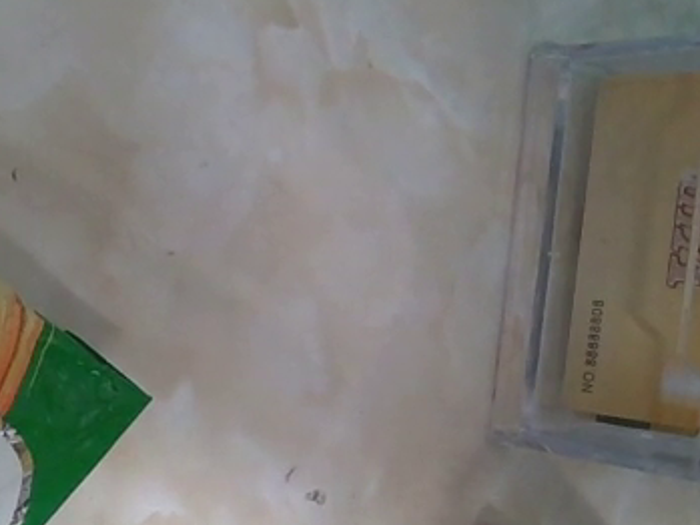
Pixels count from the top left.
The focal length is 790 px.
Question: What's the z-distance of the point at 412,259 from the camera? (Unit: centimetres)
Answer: 19.7cm.

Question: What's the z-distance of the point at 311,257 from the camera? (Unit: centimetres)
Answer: 17.9cm.

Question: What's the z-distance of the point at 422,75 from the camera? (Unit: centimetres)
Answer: 19.7cm.

